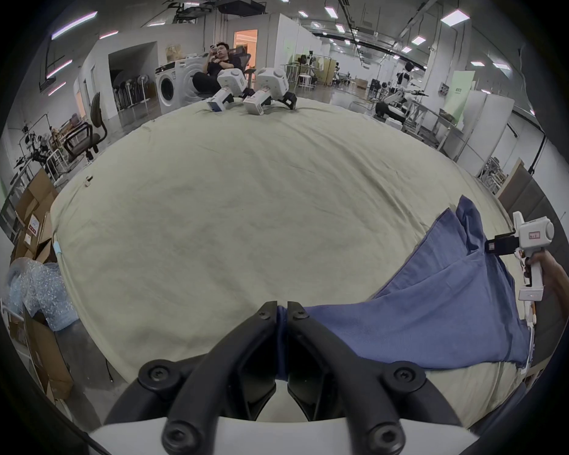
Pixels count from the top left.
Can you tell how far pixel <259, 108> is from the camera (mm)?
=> 496
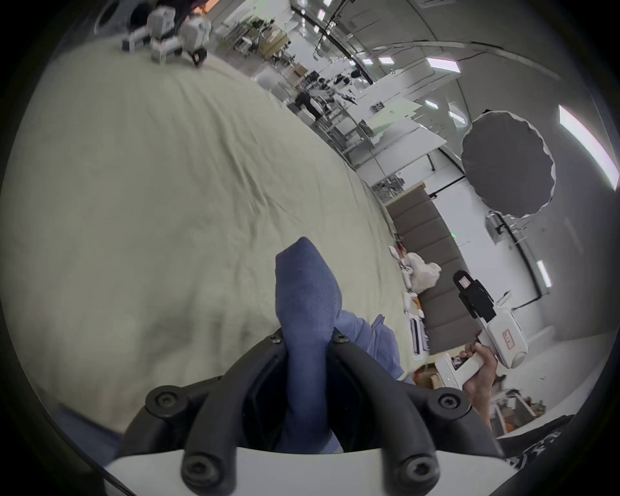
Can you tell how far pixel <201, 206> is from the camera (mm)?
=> 217
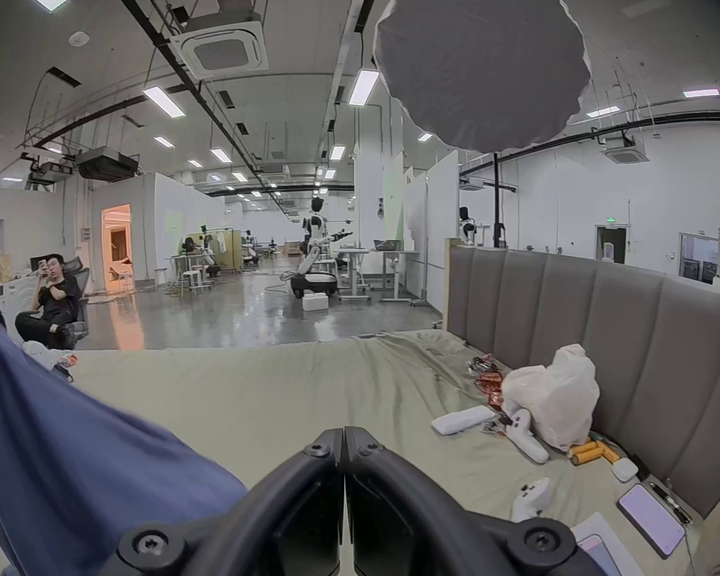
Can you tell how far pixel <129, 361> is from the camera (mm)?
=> 742
